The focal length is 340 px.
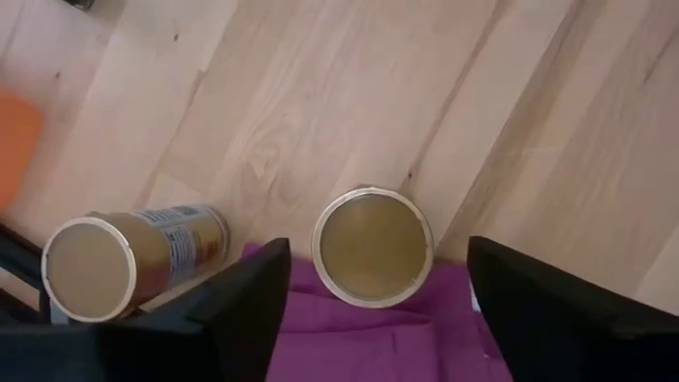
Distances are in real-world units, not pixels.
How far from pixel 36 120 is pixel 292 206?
0.250 m

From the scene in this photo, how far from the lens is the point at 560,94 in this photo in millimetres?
252

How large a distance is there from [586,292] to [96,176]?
1.183 ft

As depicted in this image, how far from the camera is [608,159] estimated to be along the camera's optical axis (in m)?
0.249

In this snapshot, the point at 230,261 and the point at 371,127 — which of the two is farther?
the point at 230,261

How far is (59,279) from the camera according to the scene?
0.618ft

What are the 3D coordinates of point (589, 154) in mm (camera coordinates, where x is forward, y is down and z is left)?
(251, -29, -182)

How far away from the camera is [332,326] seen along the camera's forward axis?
25.1cm

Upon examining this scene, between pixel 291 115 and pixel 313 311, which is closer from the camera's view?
pixel 313 311

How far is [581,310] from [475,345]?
0.209 m

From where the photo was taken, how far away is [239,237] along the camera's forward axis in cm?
29.0

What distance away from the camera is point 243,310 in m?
0.071

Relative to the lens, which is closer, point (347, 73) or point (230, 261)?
point (347, 73)

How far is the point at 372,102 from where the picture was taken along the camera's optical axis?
27.0 cm

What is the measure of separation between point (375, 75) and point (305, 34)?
0.217ft

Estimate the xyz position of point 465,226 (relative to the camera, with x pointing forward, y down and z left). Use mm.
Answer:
(266, 25, -95)

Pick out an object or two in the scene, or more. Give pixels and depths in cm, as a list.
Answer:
- purple cloth (350, 345): 24.2 cm
- wooden table (350, 96): 27.3 cm

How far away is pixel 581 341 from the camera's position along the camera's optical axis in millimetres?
60
